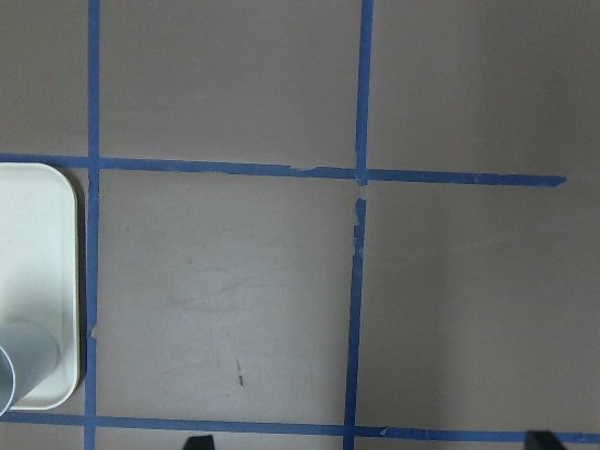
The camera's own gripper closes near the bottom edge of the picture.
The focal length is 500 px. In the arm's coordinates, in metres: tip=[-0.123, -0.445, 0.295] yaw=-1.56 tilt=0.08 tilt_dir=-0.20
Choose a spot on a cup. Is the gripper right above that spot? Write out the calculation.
Cup: at (15, 353)
Going straight down, the gripper lands at: (338, 315)
Gap right in the image ≈ -0.254 m
Gap up in the image ≈ -0.015 m
Image right, in the arm's axes = (cos(yaw), sin(yaw)) = (cos(-1.56), sin(-1.56)) = (0.011, -1.000)
Image up, in the arm's axes = (-sin(yaw), cos(yaw)) = (1.000, 0.011)
Move = gap right * image right + gap up * image up = -0.254 * (0.011, -1.000) + (-0.015) * (1.000, 0.011) = (-0.018, 0.254) m
Goal = tip + move = (-0.123, -0.445) + (-0.018, 0.254) = (-0.141, -0.191) m
Length of the move = sqrt((-0.018)^2 + 0.254^2) = 0.255 m
Lined up (within 0.02 m)? 0.255 >= 0.02, so no
